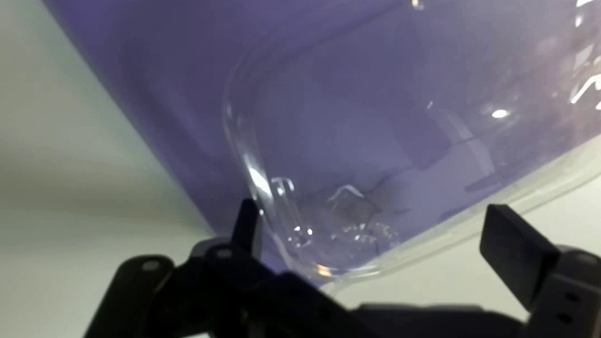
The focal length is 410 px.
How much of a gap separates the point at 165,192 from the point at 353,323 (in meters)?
0.097

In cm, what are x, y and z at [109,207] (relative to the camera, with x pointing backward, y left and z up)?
(-14.9, 6.9, -1.4)

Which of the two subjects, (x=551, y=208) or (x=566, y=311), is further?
(x=551, y=208)

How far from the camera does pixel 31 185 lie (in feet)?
0.450

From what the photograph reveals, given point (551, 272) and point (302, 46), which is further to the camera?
point (302, 46)

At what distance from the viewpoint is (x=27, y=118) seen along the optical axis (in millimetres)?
127

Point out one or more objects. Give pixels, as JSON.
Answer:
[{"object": "clear lid", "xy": [374, 123]}]

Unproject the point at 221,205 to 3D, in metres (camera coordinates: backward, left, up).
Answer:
(-0.162, 0.031, -0.014)

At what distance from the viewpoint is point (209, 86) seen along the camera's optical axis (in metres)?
0.138

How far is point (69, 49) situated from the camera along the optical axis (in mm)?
121

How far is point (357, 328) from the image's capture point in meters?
0.079

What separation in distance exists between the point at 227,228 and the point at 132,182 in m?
0.042

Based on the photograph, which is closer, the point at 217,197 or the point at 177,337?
the point at 177,337

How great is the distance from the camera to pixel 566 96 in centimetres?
18.8

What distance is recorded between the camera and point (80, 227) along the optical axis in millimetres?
149

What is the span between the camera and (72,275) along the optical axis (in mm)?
158

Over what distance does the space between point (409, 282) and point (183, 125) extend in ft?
0.478
